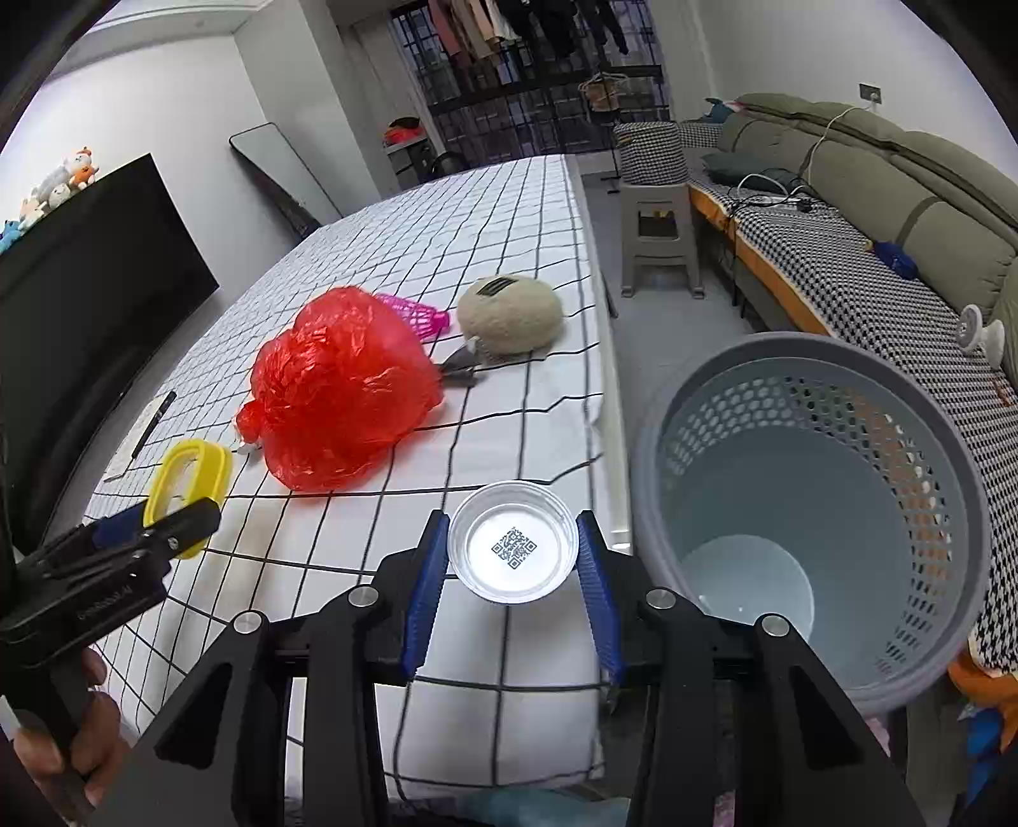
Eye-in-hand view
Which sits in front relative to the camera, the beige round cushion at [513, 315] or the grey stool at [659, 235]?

The beige round cushion.

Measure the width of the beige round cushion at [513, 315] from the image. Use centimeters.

6.8 cm.

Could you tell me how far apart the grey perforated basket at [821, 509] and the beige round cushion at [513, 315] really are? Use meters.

0.338 m.

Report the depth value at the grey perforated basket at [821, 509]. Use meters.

0.287 m.

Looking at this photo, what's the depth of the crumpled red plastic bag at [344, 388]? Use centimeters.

19.0 cm.

